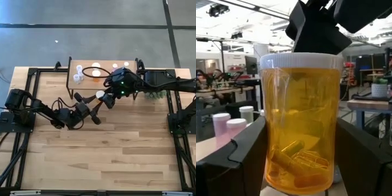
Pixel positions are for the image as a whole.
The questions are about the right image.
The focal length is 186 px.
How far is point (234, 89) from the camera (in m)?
3.37
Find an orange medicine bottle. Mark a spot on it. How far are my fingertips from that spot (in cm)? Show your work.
Where the fingertips would meet: at (303, 126), depth ≈ 11.0 cm
Orange medicine bottle: at (300, 121), depth ≈ 9.0 cm
Ahead = object depth - fingertip depth = 9.0 - 11.0 = -2.0 cm
Right of the fingertips ≈ -0.3 cm
Down from the fingertips ≈ -0.6 cm
Total distance = √(ahead² + right² + down²) = √((-2.0)² + (-0.3)² + (-0.6)²) = 2.1 cm
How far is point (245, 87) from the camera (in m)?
3.54
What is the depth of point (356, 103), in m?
1.50
